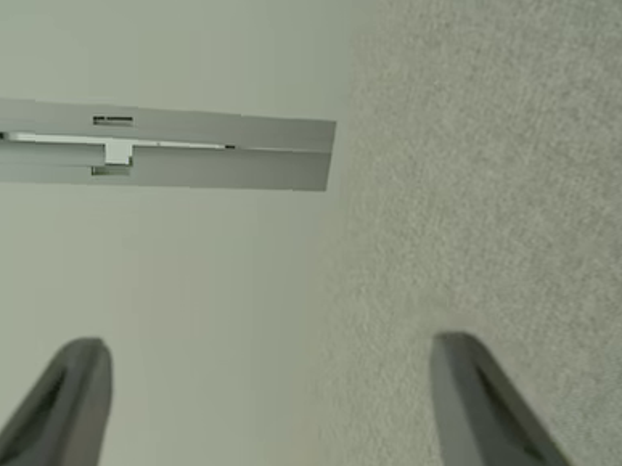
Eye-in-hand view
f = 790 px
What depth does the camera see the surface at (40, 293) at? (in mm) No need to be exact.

788

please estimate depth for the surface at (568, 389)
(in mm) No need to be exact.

201

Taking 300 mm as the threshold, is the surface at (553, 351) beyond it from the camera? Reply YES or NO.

NO

